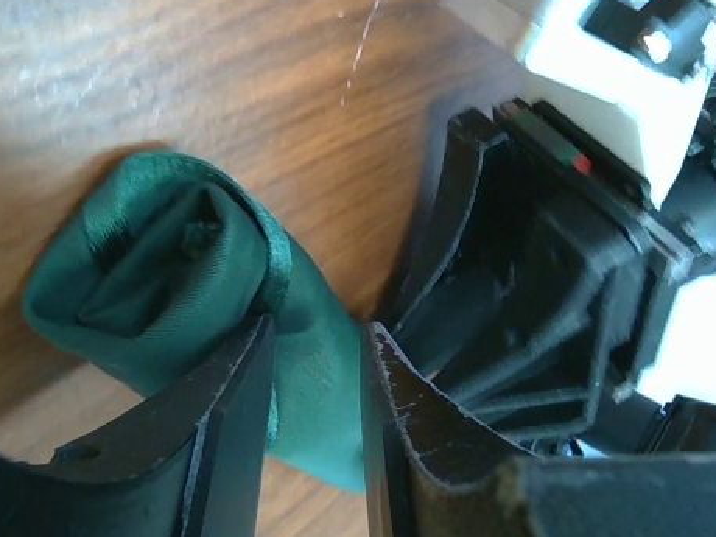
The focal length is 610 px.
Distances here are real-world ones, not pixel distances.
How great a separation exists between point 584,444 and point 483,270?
37.2cm

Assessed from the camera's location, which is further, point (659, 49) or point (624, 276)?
point (624, 276)

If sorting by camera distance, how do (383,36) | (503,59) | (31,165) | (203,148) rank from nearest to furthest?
(31,165)
(203,148)
(383,36)
(503,59)

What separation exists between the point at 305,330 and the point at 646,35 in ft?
0.345

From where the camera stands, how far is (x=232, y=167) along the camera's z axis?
0.500 feet

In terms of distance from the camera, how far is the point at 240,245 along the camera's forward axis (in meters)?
0.131

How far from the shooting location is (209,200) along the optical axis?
0.439ft

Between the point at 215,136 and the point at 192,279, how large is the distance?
0.038m

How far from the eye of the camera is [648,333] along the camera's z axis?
0.608ft

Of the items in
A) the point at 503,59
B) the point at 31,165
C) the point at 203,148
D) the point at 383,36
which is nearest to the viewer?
the point at 31,165

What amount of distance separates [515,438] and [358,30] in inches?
5.69

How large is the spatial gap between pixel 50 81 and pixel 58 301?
1.75 inches

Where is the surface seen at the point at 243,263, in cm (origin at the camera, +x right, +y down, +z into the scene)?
(-2.5, -0.1, 13.3)

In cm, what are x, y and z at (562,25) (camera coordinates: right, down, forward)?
(4.2, -5.0, 12.3)

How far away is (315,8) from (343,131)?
0.126 feet

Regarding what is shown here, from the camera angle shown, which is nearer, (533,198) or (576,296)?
(576,296)

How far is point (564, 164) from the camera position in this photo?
6.67 inches

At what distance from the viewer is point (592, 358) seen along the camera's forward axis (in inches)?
7.28

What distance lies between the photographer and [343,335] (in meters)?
0.177

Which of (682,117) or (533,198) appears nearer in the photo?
(682,117)

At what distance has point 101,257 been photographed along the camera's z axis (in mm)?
127

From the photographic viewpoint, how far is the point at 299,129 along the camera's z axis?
16.5 cm

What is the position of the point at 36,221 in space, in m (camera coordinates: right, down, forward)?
(-0.065, -0.009, 0.120)
